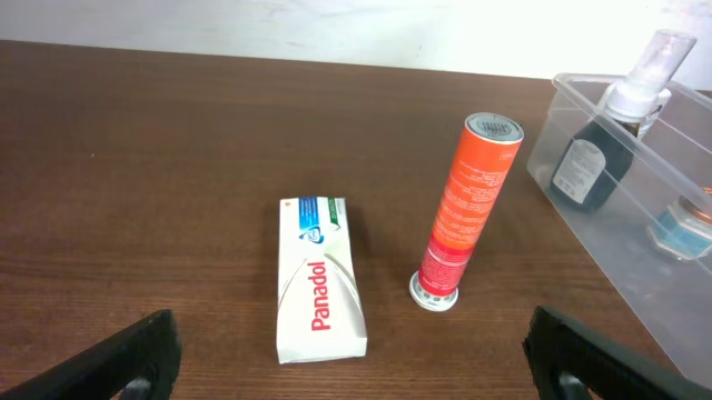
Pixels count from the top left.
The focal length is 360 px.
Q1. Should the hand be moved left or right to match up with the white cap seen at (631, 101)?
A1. Going by the photo, right.

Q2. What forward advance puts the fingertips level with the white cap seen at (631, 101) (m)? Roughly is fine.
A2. 0.21 meters more.

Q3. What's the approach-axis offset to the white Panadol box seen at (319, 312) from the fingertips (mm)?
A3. Around 90 millimeters forward.

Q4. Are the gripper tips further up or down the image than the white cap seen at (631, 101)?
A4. The gripper tips are further down in the image.

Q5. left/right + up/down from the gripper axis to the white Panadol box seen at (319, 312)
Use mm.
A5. You'd move 21 millimeters left and 79 millimeters down.

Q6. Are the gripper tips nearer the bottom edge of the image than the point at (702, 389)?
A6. No.

